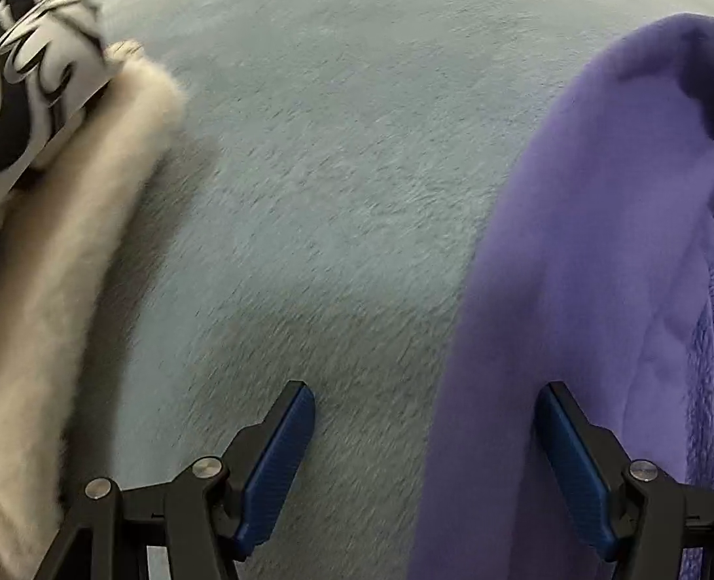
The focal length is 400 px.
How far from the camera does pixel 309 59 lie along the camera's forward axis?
168 millimetres

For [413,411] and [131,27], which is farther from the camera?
[131,27]

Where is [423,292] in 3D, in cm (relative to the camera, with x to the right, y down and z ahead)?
(2.0, 0.1, 12.2)

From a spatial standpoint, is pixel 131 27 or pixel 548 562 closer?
pixel 548 562

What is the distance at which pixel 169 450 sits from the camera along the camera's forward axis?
11.2 centimetres

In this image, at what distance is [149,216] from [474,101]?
5.49 inches

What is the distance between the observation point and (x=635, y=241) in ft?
0.354

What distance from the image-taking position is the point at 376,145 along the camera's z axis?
146mm

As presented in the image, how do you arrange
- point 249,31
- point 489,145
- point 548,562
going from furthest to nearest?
1. point 249,31
2. point 489,145
3. point 548,562

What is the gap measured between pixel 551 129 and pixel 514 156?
0.030 m

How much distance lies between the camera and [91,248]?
0.327ft

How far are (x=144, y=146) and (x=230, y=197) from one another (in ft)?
0.128

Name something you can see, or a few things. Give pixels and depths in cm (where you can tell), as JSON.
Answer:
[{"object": "hood", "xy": [652, 302], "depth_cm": 10.7}, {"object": "bed", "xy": [325, 138], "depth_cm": 14.9}, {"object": "cream fleece", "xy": [50, 302]}]

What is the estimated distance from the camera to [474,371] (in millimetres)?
100

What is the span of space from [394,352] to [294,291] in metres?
0.037

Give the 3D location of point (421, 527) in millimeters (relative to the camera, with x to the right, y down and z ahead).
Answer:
(15, 63, 93)

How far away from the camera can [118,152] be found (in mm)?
103

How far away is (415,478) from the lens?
10.3 centimetres
